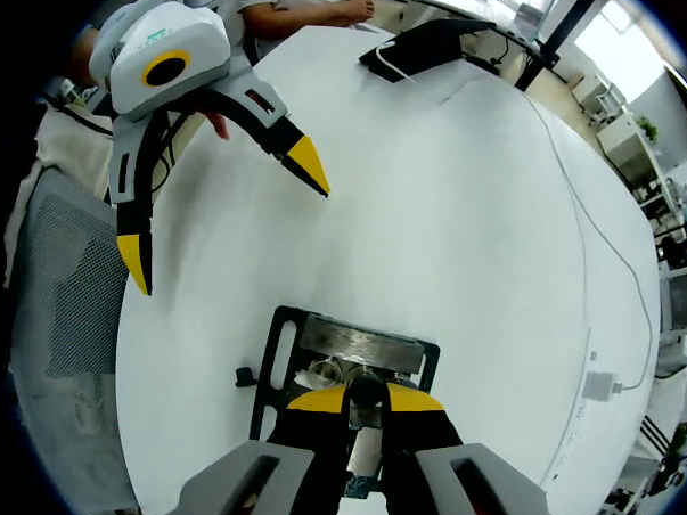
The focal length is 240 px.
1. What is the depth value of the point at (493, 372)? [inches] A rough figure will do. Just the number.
7
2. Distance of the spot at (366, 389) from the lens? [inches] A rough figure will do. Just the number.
4
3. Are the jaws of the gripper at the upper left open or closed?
Open
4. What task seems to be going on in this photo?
A gripper is reaching into a black holder on a white table to handle a small part.
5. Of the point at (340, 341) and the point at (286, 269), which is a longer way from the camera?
point at (286, 269)
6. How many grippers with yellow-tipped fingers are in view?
There are two grippers with yellow-tipped fingers.
